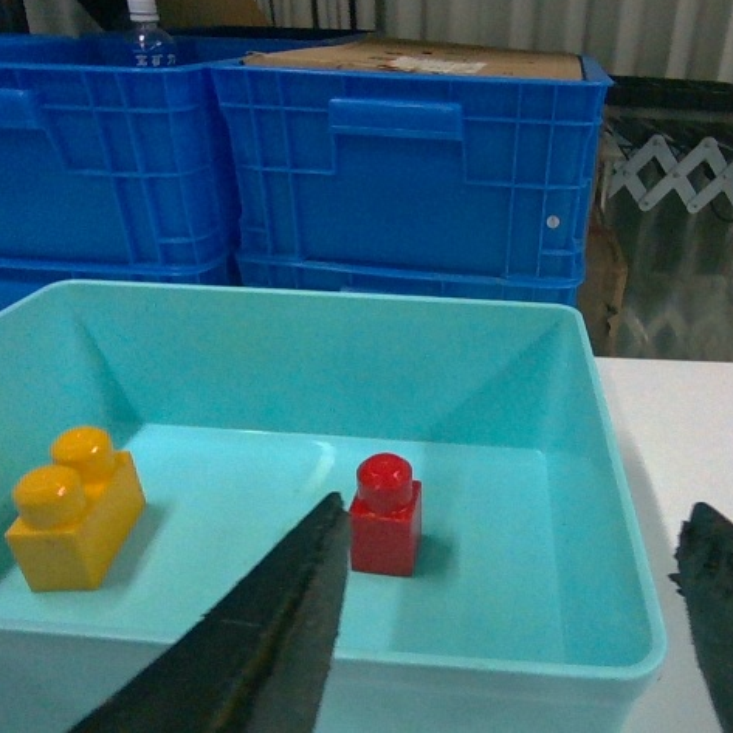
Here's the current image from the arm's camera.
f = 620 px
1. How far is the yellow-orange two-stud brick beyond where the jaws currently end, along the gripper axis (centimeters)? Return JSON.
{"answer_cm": 12.8}
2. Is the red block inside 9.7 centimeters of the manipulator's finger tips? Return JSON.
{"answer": false}
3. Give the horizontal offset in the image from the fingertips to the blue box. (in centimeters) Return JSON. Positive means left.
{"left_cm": -4.7}
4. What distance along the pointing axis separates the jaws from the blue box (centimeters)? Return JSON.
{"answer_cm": 11.1}
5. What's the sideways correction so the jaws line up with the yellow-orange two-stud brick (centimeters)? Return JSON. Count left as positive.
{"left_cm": 18.2}
